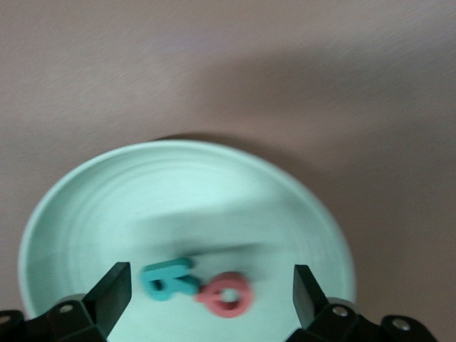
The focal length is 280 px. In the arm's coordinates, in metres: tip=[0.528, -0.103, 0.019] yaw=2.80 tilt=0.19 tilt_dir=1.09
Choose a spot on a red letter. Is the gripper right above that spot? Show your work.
Red letter: pixel (226, 292)
Going straight down, the gripper lands at: (215, 257)
Gap right in the image ≈ 0.007 m
Gap up in the image ≈ -0.027 m
Image right, in the arm's axes = (cos(yaw), sin(yaw)) = (cos(2.80), sin(2.80)) = (-0.942, 0.335)
Image up, in the arm's axes = (-sin(yaw), cos(yaw)) = (-0.335, -0.942)
Move = gap right · image right + gap up · image up = 0.007 · (-0.942, 0.335) + (-0.027) · (-0.335, -0.942) = (0.002, 0.028) m
New position = tip + move = (0.528, -0.103) + (0.002, 0.028) = (0.530, -0.075) m
Length of the move = √(0.002² + 0.028²) = 0.028 m
Lined up (within 0.02 m)? 0.028 ≥ 0.02, so no
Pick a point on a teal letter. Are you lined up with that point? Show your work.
Teal letter: pixel (169, 280)
Going straight down, the gripper lands at: (215, 257)
Gap right in the image ≈ -0.032 m
Gap up in the image ≈ -0.012 m
Image right, in the arm's axes = (cos(yaw), sin(yaw)) = (cos(2.80), sin(2.80)) = (-0.942, 0.335)
Image up, in the arm's axes = (-sin(yaw), cos(yaw)) = (-0.335, -0.942)
Move = gap right · image right + gap up · image up = -0.032 · (-0.942, 0.335) + (-0.012) · (-0.335, -0.942) = (0.034, 0.001) m
New position = tip + move = (0.528, -0.103) + (0.034, 0.001) = (0.562, -0.102) m
Length of the move = √(0.034² + 0.001²) = 0.034 m
Lined up (within 0.02 m)? 0.034 ≥ 0.02, so no
